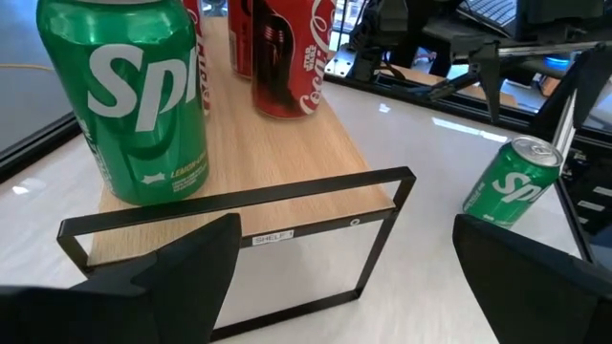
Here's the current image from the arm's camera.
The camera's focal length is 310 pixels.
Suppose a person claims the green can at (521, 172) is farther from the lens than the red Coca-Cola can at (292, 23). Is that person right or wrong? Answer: Right
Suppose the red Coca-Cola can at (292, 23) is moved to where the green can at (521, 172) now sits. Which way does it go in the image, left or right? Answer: Right
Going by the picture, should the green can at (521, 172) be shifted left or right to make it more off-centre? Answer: Right
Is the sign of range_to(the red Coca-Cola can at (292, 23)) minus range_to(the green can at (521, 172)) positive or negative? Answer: Negative
